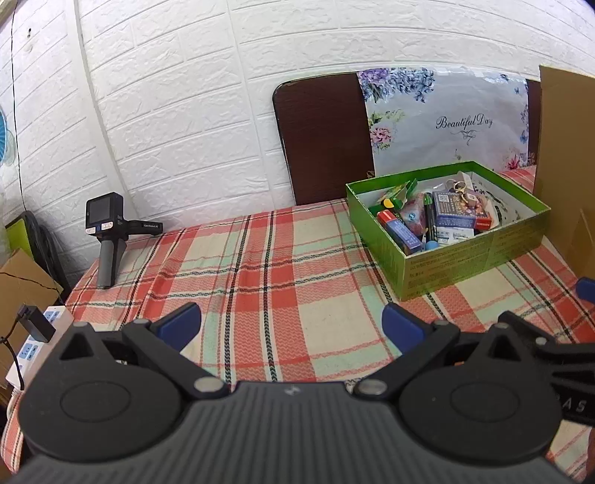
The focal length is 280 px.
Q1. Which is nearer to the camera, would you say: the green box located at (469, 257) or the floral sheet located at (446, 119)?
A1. The green box, by the look of it.

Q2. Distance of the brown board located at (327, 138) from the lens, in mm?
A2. Around 500 millimetres.

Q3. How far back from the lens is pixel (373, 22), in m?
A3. Estimated at 0.394 metres.

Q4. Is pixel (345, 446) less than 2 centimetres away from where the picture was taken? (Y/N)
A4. N

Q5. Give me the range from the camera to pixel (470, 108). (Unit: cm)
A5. It's 45.9 centimetres away.

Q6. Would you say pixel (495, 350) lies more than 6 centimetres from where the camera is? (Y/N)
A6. Y

